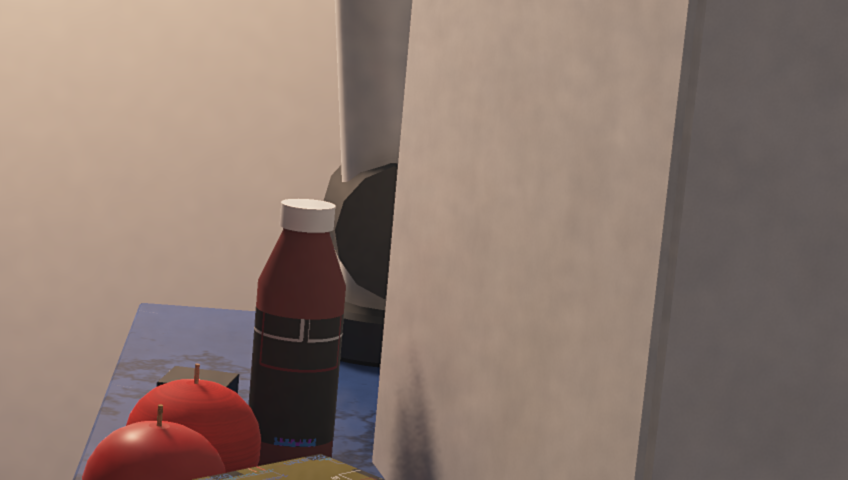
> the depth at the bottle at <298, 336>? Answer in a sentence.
I'd estimate 111 cm.
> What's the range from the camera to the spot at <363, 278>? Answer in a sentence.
The depth is 135 cm.
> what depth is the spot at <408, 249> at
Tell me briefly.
109 cm, roughly.
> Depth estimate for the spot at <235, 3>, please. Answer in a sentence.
The spot at <235, 3> sits about 324 cm away.
